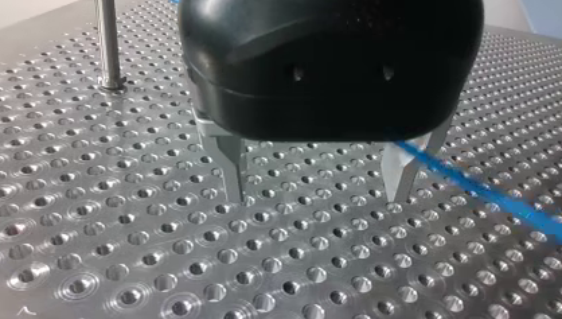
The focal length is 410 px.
<question>How far back from the lens is the upright post @ column 106, row 43? (Unit: cm)</question>
<answer>28.0 cm</answer>
<question>What is the depth value of the point at column 453, row 257? (Unit: cm)</question>
<answer>19.9 cm</answer>
<question>How far off is the point at column 429, row 284 from whoever took this picture? (Unit: cm)</question>
<answer>18.3 cm</answer>
